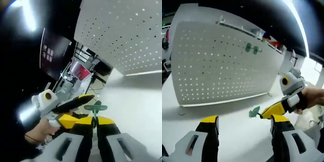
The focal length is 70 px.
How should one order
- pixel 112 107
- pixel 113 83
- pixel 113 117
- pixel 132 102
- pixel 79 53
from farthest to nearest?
pixel 79 53 > pixel 113 83 > pixel 112 107 > pixel 113 117 > pixel 132 102

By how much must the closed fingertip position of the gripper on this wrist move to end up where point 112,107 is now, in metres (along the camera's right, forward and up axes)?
(0.130, 0.213, -0.084)

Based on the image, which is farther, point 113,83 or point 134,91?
point 113,83

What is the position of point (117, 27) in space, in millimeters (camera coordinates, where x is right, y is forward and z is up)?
(99, 150, 164)

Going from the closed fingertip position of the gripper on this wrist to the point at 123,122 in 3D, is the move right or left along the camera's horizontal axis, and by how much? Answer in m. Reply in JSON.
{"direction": "right", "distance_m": 0.129}

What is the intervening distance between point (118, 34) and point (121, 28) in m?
0.028

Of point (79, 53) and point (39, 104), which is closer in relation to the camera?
point (39, 104)

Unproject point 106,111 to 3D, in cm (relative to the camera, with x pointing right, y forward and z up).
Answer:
(13.9, 35.9, -17.7)

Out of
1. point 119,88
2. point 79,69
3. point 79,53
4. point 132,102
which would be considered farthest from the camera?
point 79,53

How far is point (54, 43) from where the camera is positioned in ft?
1.813

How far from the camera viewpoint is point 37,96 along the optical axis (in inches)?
8.12

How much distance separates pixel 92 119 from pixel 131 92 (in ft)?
0.899

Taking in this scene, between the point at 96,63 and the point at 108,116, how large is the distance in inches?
104.93

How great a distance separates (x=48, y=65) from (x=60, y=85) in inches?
215.93

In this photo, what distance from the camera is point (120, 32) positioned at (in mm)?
160

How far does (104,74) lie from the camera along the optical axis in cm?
255.3

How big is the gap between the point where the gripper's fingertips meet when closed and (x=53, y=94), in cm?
16.9

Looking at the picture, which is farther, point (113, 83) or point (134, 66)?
point (113, 83)

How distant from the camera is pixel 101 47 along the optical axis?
28.6 centimetres

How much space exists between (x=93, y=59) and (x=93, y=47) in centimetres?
262.3

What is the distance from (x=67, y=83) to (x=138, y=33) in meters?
5.732

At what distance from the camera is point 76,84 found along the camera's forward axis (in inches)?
180.12

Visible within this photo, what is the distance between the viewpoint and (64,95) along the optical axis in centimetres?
587.3

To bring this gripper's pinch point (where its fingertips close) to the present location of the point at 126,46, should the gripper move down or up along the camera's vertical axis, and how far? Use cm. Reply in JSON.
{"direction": "up", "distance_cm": 18.3}

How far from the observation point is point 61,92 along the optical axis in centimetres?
591.7

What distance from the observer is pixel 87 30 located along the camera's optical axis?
0.236 meters

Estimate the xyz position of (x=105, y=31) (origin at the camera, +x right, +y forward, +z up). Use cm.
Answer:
(7.6, 19.0, 17.3)
